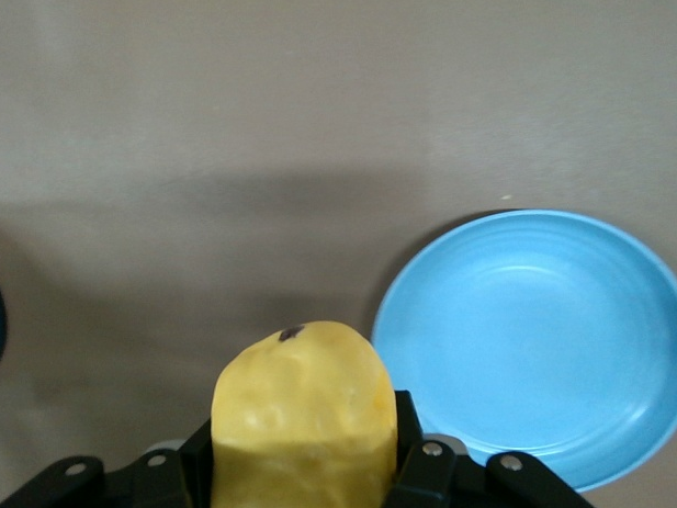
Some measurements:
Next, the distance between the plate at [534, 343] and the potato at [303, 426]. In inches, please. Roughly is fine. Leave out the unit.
9
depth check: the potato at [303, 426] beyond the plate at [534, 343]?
No
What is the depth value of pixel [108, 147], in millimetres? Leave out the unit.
323
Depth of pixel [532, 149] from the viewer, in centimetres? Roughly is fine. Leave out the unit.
27
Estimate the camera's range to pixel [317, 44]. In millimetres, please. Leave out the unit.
281
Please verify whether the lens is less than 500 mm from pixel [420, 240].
Yes
